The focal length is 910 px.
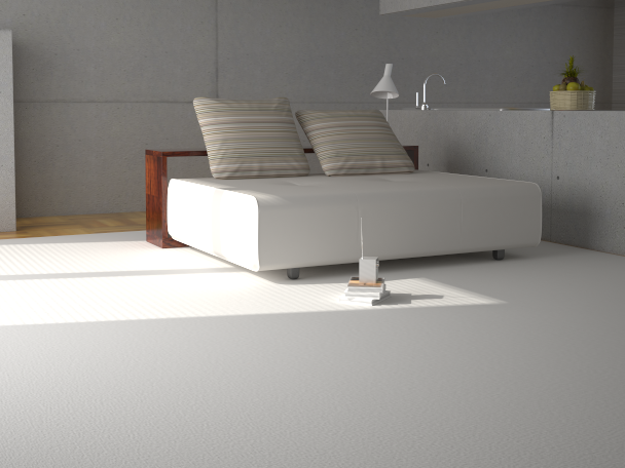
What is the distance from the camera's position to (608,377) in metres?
3.58

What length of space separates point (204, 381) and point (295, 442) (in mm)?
722

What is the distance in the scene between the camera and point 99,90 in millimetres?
8689

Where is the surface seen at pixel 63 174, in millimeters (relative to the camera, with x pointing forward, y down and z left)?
(8641, -567, 2391)

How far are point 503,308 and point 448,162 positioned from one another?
3568 millimetres

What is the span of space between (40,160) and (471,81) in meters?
5.10

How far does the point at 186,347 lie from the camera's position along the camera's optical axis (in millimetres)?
3972

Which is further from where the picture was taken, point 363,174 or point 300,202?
point 363,174

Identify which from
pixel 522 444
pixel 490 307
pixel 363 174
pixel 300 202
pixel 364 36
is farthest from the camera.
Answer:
pixel 364 36

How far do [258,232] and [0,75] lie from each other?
3.34 metres

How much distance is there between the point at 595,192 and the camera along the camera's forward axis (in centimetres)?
663

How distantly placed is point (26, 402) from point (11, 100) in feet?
15.6

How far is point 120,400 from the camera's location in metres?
3.26

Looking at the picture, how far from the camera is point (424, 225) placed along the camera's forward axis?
5.80 m

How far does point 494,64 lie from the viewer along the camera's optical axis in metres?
10.9

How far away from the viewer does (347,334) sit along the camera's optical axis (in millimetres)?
4218

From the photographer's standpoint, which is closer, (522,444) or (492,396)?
(522,444)

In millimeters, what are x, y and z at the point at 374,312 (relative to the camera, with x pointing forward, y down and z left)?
(4657, 395, -314)

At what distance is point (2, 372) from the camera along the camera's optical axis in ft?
11.8

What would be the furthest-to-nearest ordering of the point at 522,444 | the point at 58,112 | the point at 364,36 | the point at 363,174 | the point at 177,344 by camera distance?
the point at 364,36
the point at 58,112
the point at 363,174
the point at 177,344
the point at 522,444

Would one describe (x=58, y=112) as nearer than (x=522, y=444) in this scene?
No

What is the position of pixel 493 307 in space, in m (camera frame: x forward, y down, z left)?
(4.78, 0.38, -0.94)

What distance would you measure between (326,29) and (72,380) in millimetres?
6929
